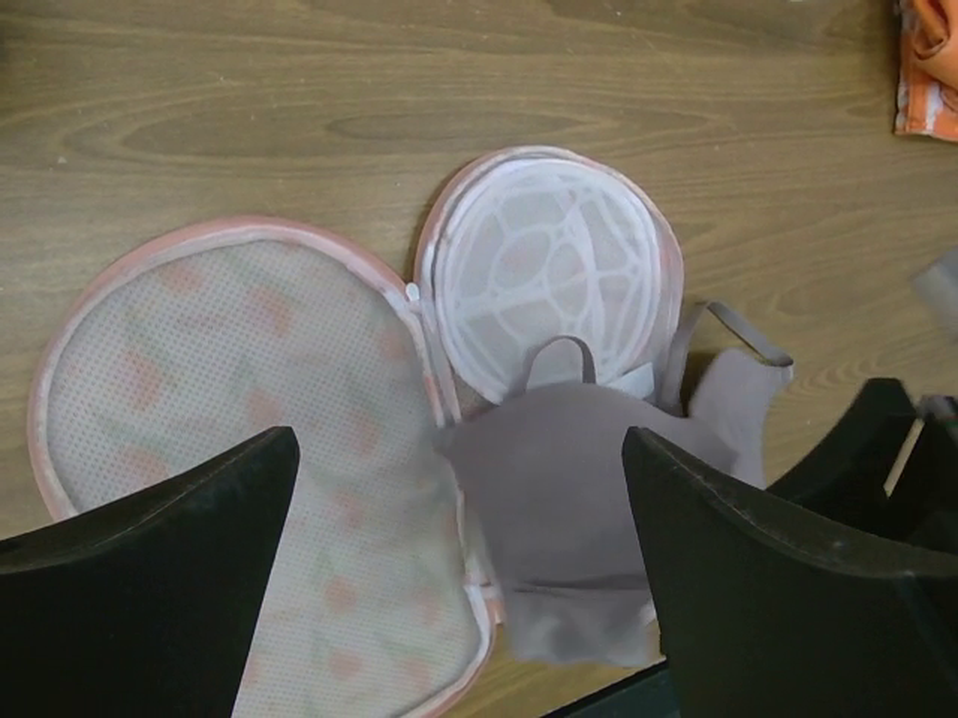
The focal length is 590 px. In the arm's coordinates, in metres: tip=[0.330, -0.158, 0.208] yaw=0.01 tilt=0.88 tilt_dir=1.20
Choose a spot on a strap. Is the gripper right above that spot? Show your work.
Strap: at (723, 313)
Spot straight below the gripper: (331, 375)
Gap right in the image: about 0.279 m
Gap up in the image: about 0.035 m
Image right, in the arm's axes = (cos(yaw), sin(yaw)) = (cos(0.01), sin(0.01)) = (1.000, 0.010)
Image up, in the arm's axes = (-sin(yaw), cos(yaw)) = (-0.010, 1.000)
Move = gap right * image right + gap up * image up = 0.279 * (1.000, 0.010) + 0.035 * (-0.010, 1.000) = (0.279, 0.038) m
New position = tip + move = (0.330, -0.158) + (0.279, 0.038) = (0.609, -0.120) m
Distance to move = sqrt(0.279^2 + 0.038^2) = 0.282 m
Lined up (within 0.02 m)? 0.282 >= 0.02, so no
